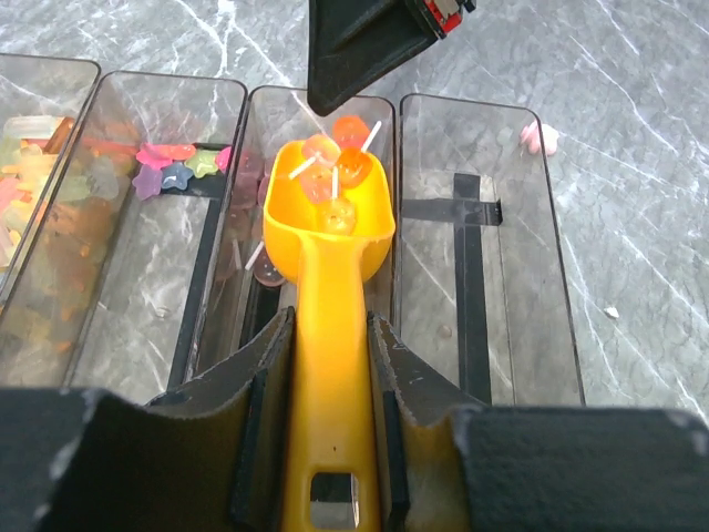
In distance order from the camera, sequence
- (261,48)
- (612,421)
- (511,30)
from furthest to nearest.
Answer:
(511,30) > (261,48) > (612,421)

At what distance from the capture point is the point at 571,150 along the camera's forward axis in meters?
0.307

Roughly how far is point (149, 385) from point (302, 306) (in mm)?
134

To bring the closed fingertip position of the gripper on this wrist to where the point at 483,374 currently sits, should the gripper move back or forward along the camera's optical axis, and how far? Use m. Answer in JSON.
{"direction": "forward", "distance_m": 0.086}

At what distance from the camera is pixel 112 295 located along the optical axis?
0.239 m

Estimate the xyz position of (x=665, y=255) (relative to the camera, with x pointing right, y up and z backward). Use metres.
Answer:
(0.201, 0.009, -0.276)

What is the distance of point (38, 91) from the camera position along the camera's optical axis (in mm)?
296

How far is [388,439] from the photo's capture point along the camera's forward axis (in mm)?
79

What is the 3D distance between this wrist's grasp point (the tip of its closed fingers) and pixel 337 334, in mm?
24

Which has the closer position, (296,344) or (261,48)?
(296,344)

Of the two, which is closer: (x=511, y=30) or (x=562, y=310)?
(x=562, y=310)

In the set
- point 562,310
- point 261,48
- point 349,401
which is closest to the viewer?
point 349,401

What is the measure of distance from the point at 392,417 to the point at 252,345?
0.046 m

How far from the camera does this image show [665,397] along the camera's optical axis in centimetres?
23.7

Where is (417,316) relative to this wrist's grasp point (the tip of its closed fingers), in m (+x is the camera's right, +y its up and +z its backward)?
(0.042, -0.009, -0.097)

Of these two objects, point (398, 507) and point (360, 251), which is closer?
point (398, 507)

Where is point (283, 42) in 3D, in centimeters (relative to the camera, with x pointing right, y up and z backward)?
(-5.4, 17.5, -33.3)

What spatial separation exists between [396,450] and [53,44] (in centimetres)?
38.7

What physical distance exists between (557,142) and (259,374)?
29.8cm

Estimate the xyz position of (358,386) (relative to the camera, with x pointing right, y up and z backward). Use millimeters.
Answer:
(1, -31, -116)

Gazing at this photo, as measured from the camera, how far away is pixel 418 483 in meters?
0.057

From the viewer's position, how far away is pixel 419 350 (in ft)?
0.782

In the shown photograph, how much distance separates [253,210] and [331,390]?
6.98 inches

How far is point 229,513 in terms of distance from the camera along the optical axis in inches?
2.83

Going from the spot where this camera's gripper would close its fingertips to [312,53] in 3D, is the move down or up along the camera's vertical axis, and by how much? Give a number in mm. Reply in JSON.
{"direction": "up", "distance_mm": 123}

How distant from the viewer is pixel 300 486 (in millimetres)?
101

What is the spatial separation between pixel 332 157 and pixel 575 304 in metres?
0.167
